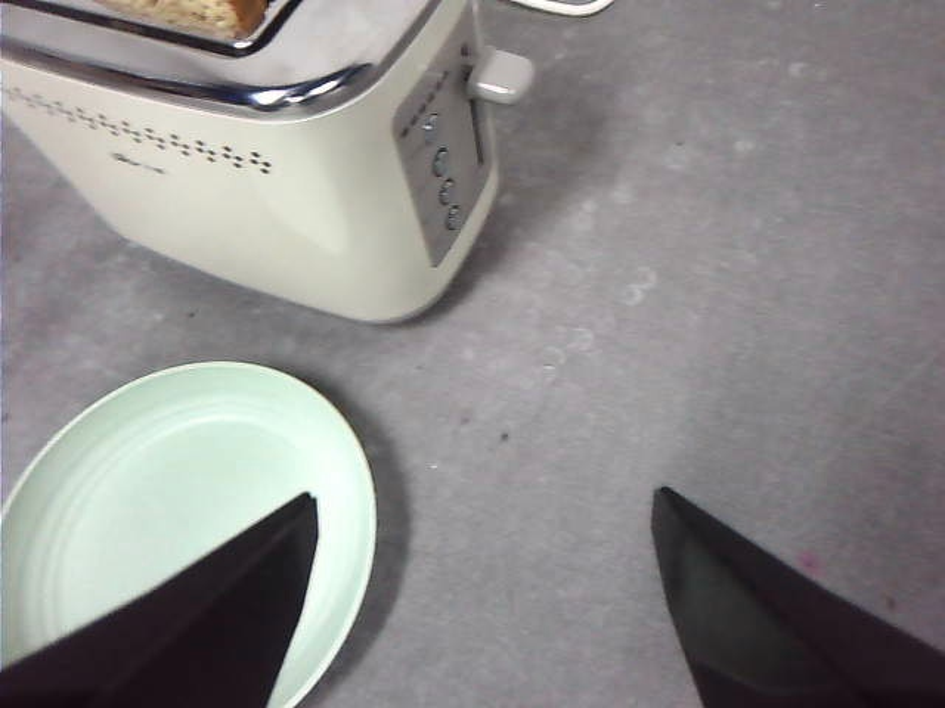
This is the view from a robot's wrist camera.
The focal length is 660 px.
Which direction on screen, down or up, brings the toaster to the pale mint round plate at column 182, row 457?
down

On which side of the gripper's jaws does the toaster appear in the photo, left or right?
left

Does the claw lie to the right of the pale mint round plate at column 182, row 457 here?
yes

